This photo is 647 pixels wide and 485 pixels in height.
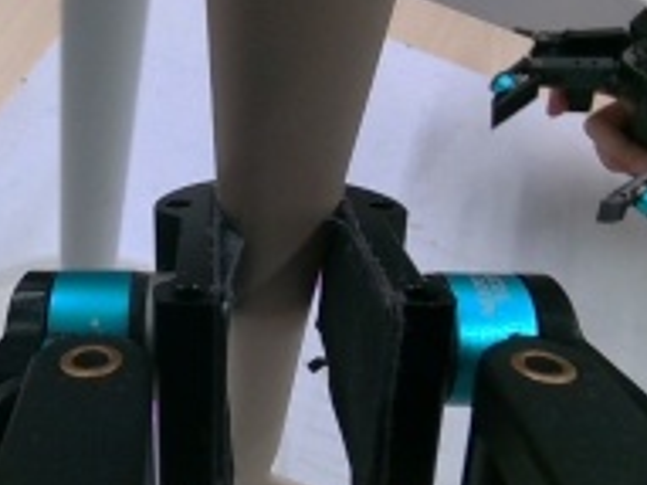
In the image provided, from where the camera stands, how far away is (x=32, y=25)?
540 mm

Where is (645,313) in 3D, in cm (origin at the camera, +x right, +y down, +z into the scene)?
(21.4, 4.7, 54.2)

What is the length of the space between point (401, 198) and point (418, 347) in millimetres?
460

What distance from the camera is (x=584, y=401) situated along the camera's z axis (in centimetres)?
6.9

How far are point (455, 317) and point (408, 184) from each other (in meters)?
0.471

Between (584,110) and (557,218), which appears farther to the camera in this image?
(557,218)

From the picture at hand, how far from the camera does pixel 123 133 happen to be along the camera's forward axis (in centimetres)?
17.9

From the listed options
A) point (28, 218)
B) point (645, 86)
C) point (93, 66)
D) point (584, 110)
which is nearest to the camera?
point (93, 66)

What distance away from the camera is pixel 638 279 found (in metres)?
0.560

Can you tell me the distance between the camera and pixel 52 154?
46.4 cm

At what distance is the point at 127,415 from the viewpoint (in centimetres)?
6.1

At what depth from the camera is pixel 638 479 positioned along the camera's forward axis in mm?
60

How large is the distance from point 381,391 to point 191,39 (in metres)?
0.527

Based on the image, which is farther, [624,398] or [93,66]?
[93,66]

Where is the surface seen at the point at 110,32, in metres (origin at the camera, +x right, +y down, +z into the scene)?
(-0.045, -0.044, 0.147)

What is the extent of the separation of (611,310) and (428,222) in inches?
5.28

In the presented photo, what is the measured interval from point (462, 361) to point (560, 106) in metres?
0.486

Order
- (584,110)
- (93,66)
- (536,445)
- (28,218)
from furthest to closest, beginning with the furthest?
(584,110) → (28,218) → (93,66) → (536,445)

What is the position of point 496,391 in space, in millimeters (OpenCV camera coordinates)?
(15, 14, 71)

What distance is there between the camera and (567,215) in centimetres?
57.5

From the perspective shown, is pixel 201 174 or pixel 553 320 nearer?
pixel 553 320

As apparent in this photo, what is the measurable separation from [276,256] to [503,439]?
0.039 m

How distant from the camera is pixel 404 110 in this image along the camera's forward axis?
0.588m
